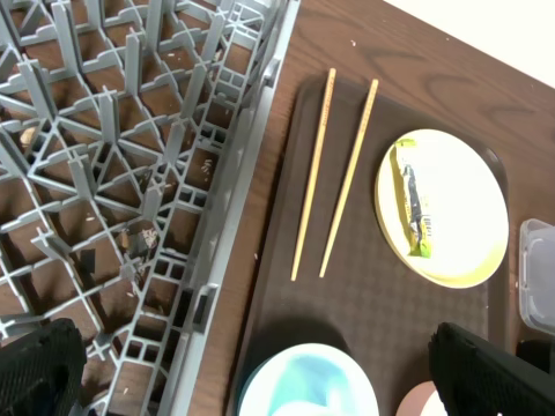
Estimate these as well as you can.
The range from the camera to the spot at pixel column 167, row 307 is 12.2 inches.
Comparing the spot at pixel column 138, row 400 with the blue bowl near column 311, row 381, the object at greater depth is the blue bowl near column 311, row 381.
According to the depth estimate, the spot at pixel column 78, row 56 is 12.1 inches from the camera.
